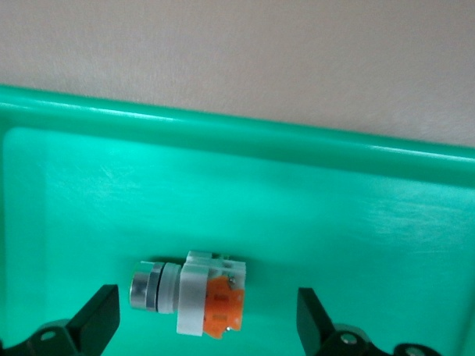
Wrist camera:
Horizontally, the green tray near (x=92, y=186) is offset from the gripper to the left.
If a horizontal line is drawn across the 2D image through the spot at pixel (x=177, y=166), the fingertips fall below it.
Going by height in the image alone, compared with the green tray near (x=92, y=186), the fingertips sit lower.
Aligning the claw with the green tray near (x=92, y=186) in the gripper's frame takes 7 centimetres to the left and 6 centimetres up.
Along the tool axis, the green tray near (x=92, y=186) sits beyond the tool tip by 2 centimetres.
